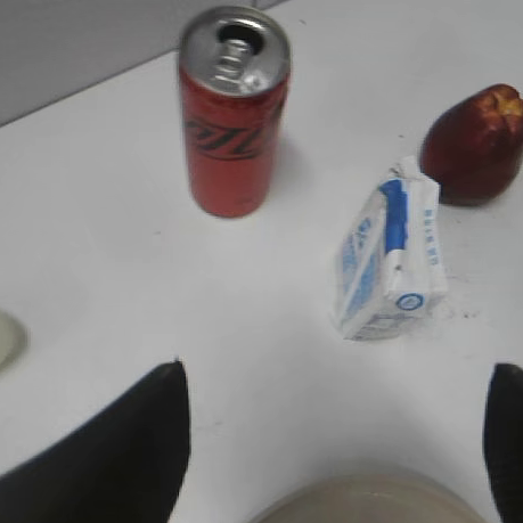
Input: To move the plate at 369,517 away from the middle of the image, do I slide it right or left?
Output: right
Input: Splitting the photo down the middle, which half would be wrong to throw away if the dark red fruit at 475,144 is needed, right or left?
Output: right
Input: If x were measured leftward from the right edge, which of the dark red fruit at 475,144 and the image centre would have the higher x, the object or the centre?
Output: the centre
